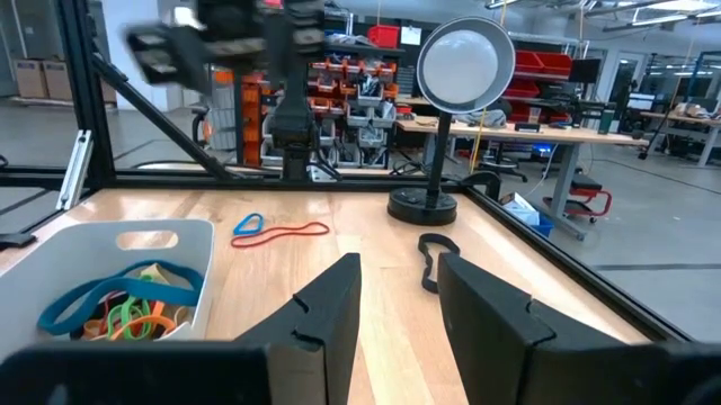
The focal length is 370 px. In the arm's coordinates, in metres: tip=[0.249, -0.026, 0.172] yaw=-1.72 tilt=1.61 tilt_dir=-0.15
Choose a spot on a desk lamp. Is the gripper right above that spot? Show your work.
Desk lamp: pixel (466, 60)
Where the gripper would land: below the picture
Error right in the picture ≈ 0.118 m
Error up in the picture ≈ 0.404 m
Picture right, in the arm's axes = (cos(yaw), sin(yaw)) = (cos(-1.72), sin(-1.72)) = (-0.149, -0.989)
Picture up, in the arm's axes = (-sin(yaw), cos(yaw)) = (0.989, -0.149)
Move = error right × picture right + error up × picture up = 0.118 × (-0.149, -0.989) + 0.404 × (0.989, -0.149) = (0.382, -0.177) m
Goal = tip + move = (0.249, -0.026) + (0.382, -0.177) = (0.631, -0.203) m
Length of the move = √(0.382² + (-0.177)²) = 0.421 m
Lined up (within 0.02 m)? 0.421 ≥ 0.02, so no
